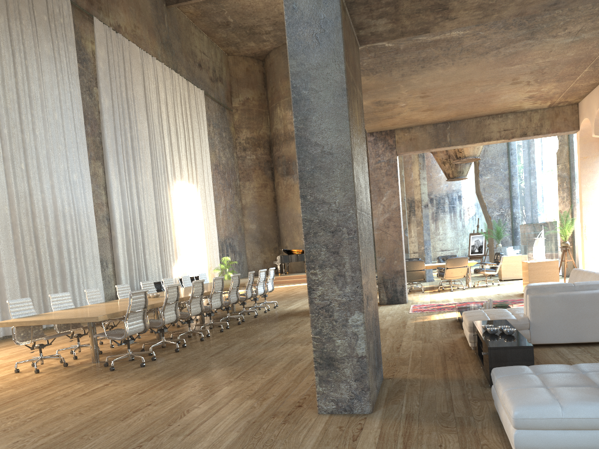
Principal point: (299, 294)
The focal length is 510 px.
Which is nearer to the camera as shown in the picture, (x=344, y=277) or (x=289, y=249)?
(x=344, y=277)

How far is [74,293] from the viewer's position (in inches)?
526

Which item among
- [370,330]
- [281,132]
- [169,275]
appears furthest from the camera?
[281,132]

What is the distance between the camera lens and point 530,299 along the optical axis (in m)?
5.93

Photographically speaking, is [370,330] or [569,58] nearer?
[370,330]

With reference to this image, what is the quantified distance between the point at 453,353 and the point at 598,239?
648 centimetres

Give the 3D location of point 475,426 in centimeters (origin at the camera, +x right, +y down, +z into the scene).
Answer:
(125, 94, 365)

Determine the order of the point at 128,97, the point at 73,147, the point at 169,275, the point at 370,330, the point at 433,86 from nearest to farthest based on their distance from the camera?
the point at 370,330 → the point at 433,86 → the point at 73,147 → the point at 128,97 → the point at 169,275

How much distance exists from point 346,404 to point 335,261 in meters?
1.16

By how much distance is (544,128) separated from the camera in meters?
10.5

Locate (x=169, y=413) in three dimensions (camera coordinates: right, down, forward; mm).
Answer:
(-1165, 1072, 4602)

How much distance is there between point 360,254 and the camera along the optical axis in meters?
4.03

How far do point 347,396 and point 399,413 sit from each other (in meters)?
0.43

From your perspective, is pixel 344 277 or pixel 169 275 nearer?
pixel 344 277

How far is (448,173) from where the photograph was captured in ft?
64.8

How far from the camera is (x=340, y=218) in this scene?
4.03 m

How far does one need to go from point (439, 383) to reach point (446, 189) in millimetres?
20662

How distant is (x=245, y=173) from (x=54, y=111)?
1398 centimetres

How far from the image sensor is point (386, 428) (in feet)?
12.3

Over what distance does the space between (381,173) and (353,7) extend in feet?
24.3

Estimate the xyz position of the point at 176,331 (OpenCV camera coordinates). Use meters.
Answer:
(-2.43, 0.74, 10.20)

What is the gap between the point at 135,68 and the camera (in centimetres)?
1697

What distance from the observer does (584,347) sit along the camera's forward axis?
228 inches
